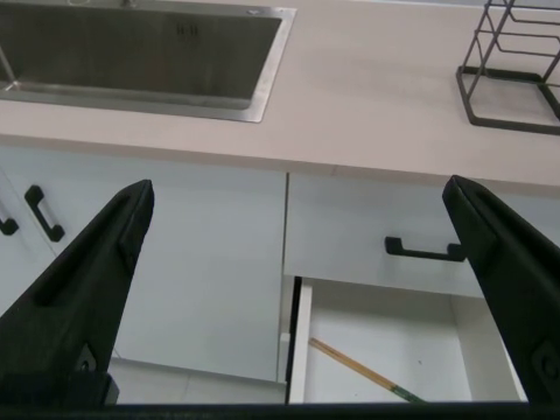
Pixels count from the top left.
**Question:** Which would the camera see as farther away: the wooden chopstick at [356, 368] or pixel [144, 125]? Use a full sentence.
**Answer:** Of the two, the wooden chopstick at [356, 368] and pixel [144, 125], the farther is the wooden chopstick at [356, 368].

**Question:** If I drew a straight line from pixel [345, 29] to the wooden chopstick at [356, 368], how long would it be? A rough figure will do. Use a full sentence.
**Answer:** Taking depth into account, pixel [345, 29] and the wooden chopstick at [356, 368] are 25 in apart.

**Question:** How much farther than pixel [33, 99] is the open drawer at [404, 349] from the camera? A rough figure will do. Use a full sentence.
**Answer:** In this image, the open drawer at [404, 349] is behind pixel [33, 99] by roughly 8 in.

**Question:** Depth of pixel [345, 29] from the viewer? A rough figure will do. Tell me briefly.
**Answer:** Pixel [345, 29] is at a depth of 29 in.

**Question:** Is it pixel [482, 168] or pixel [224, 389] that's farther from the camera? Use a full sentence.
**Answer:** In terms of distance to the camera, between pixel [482, 168] and pixel [224, 389] the larger belongs to pixel [224, 389].

**Question:** Identify the one closer to the camera: pixel [294, 229] or pixel [153, 292]. Use a full sentence.
**Answer:** Of the two, pixel [294, 229] and pixel [153, 292], the one nearest the camera is pixel [294, 229].

